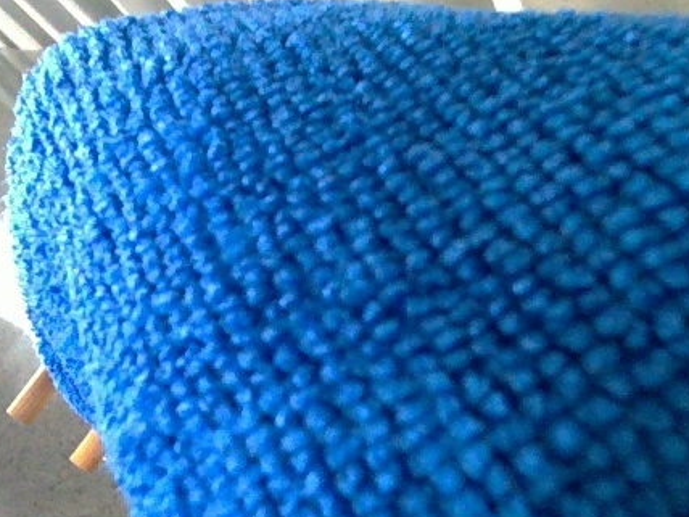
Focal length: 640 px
Q1. Tell me the distance from the camera to the towel at (451, 332). Report lengths in cm. Just the number.
A1. 5.9

Q2. Tell me the distance from the camera to the surface at (438, 306). Report lengths in cm. Just the number.
A2. 6.1

Q3. Tell me the distance from the camera to the surface at (594, 174). Report lengths in cm. Just the number.
A3. 6.2

Q4. Tell me the distance from the camera to the surface at (41, 451). Report lengths in cm. Just the number.
A4. 54.6

Q5. Tell me the distance from the camera to the surface at (570, 140). Report lengths in cm. Just the number.
A5. 6.4

Q6. Tell me the distance from the camera to the surface at (459, 203). Report lengths in cm. Just the number.
A6. 6.4

